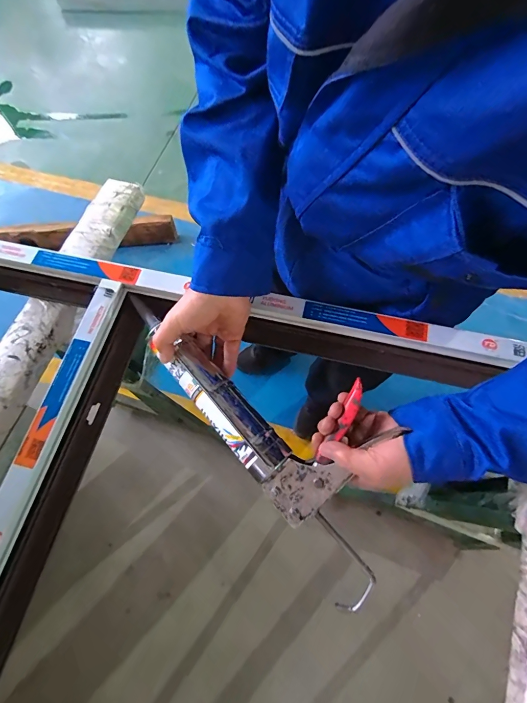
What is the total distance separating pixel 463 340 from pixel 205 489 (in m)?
0.966

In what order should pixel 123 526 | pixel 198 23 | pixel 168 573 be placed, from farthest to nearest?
pixel 123 526
pixel 168 573
pixel 198 23

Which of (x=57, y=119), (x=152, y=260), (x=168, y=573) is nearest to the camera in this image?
(x=168, y=573)

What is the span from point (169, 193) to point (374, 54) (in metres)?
1.785

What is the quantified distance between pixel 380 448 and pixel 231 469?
89.4 centimetres

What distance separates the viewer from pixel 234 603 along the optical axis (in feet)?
3.463

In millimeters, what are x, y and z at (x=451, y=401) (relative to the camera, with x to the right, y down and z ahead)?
(204, 54, 375)

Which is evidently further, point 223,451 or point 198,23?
point 223,451

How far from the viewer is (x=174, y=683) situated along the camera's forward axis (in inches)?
39.06

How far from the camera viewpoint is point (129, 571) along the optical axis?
1094 millimetres

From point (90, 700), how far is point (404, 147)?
4.774ft

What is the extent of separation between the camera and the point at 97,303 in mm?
453

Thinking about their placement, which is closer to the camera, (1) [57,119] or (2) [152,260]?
(2) [152,260]

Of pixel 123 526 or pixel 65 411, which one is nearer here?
pixel 65 411

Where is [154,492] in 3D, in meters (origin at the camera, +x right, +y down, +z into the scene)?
(-0.366, 0.475, 1.171)

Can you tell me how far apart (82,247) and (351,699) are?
1627mm

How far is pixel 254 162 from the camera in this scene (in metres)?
0.331

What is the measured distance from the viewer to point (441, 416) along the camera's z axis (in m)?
0.354

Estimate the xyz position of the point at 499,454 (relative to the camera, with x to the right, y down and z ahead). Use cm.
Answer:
(21.4, 9.3, 31.4)

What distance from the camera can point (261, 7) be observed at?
0.866 ft

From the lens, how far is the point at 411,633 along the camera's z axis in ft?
4.076

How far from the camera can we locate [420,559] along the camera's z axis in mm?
1013

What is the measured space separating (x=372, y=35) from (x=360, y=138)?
0.054 metres
